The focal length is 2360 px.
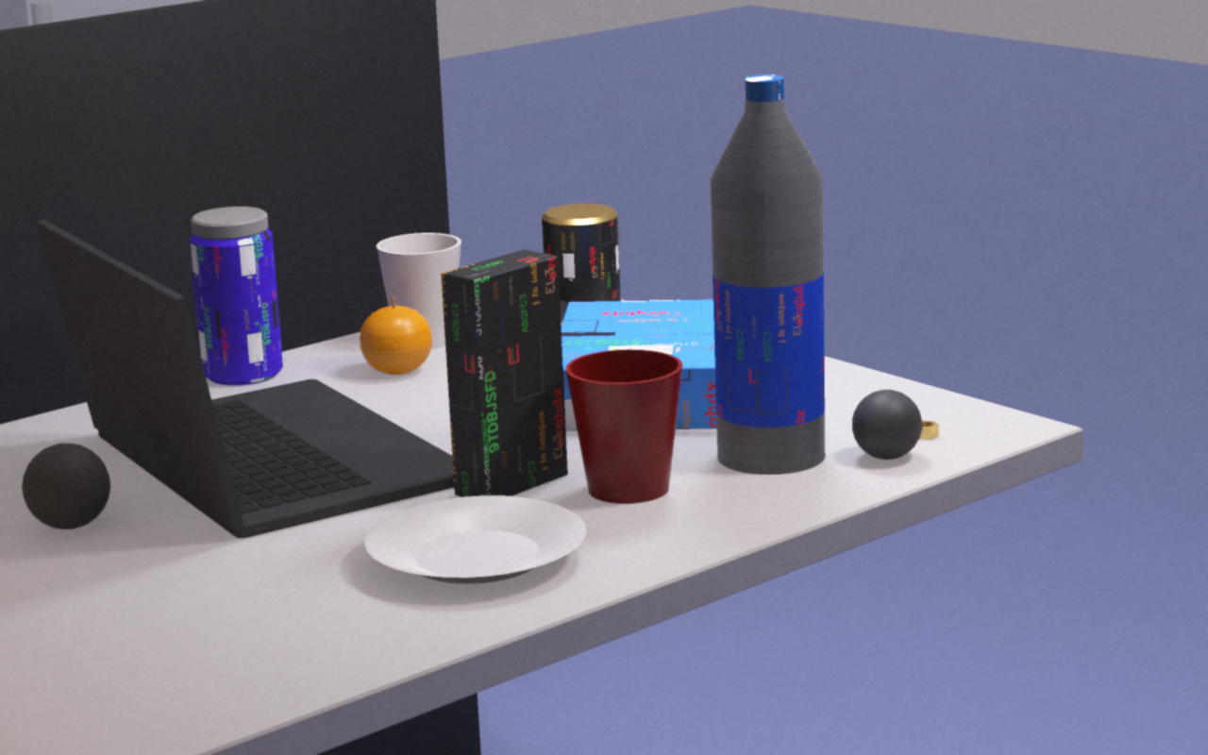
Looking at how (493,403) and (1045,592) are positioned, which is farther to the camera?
(1045,592)

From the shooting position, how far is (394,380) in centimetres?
215.5

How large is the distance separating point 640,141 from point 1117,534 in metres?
2.962

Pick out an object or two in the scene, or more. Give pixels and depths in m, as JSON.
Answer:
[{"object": "jar", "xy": [236, 295], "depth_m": 2.128}, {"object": "laptop", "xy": [264, 431], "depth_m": 1.992}]

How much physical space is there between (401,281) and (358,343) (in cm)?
9.3

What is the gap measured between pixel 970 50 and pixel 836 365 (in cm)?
531.7

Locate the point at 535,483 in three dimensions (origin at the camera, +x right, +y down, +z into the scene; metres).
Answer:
(-0.054, 0.084, 1.870)

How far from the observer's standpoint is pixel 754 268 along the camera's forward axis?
5.998ft

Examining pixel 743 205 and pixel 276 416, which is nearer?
pixel 743 205

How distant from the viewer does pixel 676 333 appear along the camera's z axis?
6.799ft

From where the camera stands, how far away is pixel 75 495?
70.37 inches

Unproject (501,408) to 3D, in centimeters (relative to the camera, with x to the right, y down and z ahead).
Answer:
(-7.9, 2.4, 182.6)

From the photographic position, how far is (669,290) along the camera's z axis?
478.4 centimetres

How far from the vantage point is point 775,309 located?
1836mm

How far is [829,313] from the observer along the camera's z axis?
15.014 ft

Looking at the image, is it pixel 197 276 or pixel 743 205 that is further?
pixel 197 276

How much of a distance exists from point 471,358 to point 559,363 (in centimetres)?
8.9

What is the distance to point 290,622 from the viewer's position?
64.27 inches
